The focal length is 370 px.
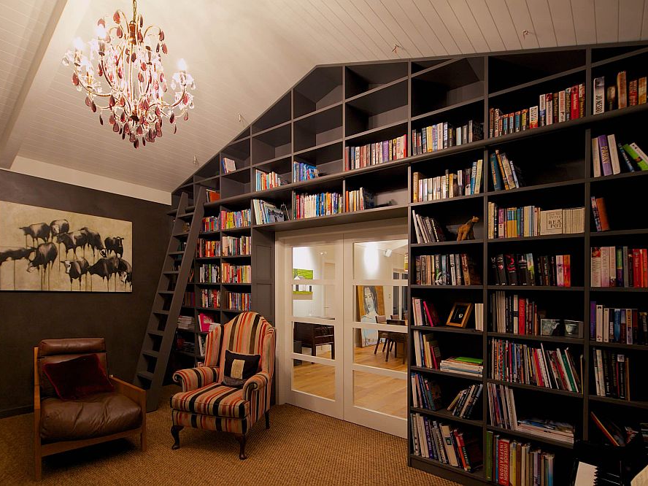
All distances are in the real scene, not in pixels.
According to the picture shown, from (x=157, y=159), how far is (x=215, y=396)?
306 centimetres

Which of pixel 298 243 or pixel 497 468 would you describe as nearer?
pixel 497 468

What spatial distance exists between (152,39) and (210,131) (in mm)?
1362

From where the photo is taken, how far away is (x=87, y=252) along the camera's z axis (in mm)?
4447

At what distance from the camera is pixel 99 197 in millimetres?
4636

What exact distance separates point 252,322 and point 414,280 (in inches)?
67.9

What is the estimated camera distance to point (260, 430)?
139 inches

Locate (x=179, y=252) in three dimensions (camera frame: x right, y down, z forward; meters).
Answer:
(-1.91, 0.12, 4.80)

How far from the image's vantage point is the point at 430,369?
2886 mm

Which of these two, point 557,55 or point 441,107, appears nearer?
point 557,55

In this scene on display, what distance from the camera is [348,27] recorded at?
284 cm

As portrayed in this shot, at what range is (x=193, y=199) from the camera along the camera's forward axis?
553cm

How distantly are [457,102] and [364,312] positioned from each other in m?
2.13

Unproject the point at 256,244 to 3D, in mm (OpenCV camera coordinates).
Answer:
(-796, 21, 4290)

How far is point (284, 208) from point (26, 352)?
10.6 feet

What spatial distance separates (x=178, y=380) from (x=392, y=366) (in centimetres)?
200

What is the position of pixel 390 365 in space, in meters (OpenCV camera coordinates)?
(0.63, 1.17, 3.53)

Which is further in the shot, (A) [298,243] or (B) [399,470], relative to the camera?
(A) [298,243]

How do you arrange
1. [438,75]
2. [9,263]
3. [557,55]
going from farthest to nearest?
[9,263] > [438,75] > [557,55]

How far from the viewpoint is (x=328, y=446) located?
3223 mm

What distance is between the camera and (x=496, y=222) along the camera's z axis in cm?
264

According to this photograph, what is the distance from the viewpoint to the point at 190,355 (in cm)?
479

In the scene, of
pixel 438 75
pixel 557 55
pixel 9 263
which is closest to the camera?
pixel 557 55
